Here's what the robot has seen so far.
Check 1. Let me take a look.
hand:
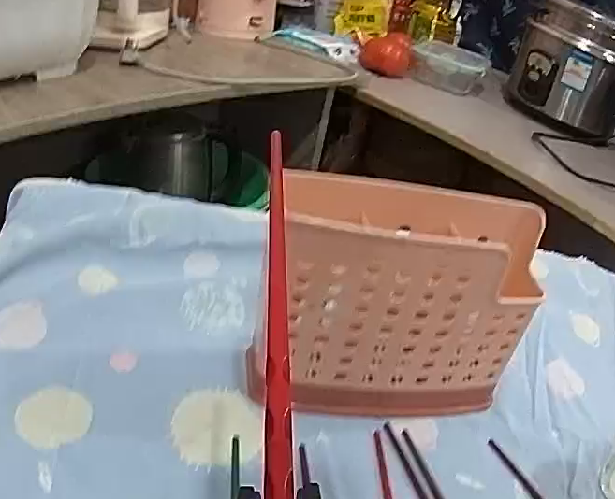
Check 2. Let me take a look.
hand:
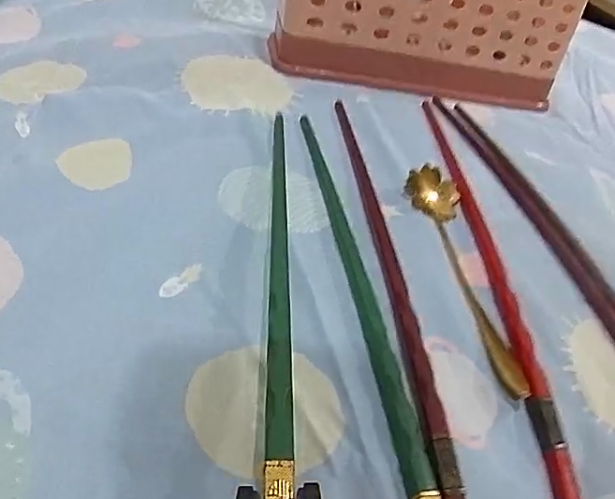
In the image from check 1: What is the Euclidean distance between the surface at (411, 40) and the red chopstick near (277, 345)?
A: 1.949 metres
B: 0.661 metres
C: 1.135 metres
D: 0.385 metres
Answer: C
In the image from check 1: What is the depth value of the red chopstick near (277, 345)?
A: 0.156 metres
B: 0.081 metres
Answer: A
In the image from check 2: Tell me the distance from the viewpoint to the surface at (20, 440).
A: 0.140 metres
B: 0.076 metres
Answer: A
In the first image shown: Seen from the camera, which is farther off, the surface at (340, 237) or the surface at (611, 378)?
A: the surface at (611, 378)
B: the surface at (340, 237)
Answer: A
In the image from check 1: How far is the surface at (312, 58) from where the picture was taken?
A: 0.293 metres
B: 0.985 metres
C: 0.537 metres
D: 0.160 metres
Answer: B
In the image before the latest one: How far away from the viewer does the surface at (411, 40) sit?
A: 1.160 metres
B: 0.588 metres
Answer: A
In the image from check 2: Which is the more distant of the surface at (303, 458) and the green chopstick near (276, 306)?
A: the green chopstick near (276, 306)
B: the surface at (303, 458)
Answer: A
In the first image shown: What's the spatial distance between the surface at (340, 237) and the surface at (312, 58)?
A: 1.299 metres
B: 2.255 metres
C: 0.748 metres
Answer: C
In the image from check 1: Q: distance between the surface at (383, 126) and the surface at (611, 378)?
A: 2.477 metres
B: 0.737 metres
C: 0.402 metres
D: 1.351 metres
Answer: B
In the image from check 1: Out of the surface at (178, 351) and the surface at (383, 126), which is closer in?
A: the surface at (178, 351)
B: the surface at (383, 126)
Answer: A
